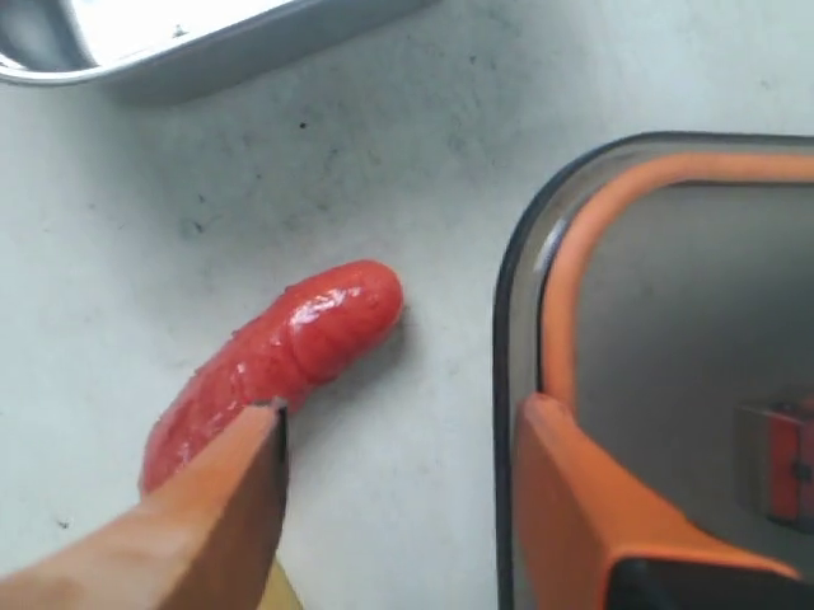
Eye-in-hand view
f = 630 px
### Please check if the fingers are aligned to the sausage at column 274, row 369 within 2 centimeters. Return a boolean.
False

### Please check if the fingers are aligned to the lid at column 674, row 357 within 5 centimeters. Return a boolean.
False

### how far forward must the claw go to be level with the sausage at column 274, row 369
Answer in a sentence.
That'd be 4.5 centimeters.

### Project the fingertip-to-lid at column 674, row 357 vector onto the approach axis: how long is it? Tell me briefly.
The lid at column 674, row 357: 6.4 centimeters.

